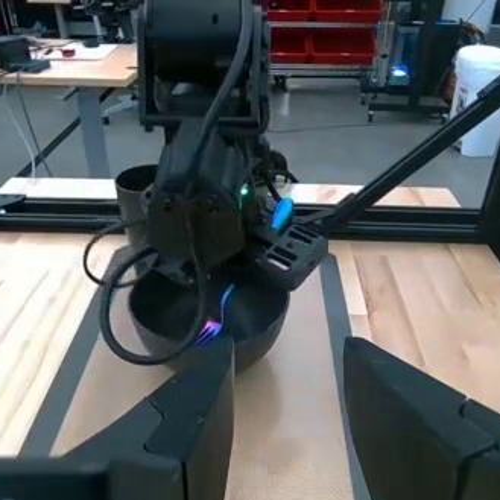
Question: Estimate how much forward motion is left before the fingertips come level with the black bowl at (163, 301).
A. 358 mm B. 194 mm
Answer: A

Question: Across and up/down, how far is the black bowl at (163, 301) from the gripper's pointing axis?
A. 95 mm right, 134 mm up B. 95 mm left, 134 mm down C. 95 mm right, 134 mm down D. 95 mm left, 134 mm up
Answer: B

